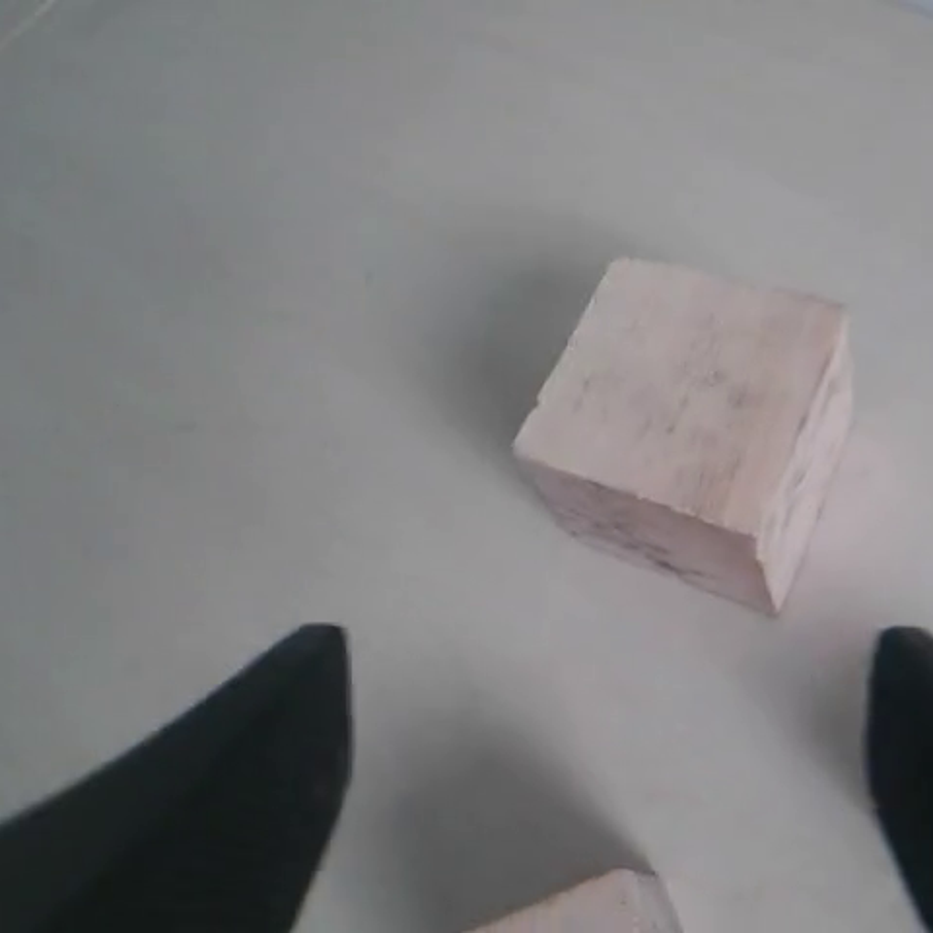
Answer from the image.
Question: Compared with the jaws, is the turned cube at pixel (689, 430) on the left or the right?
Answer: right

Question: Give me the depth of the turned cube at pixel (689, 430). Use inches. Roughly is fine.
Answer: 10 inches

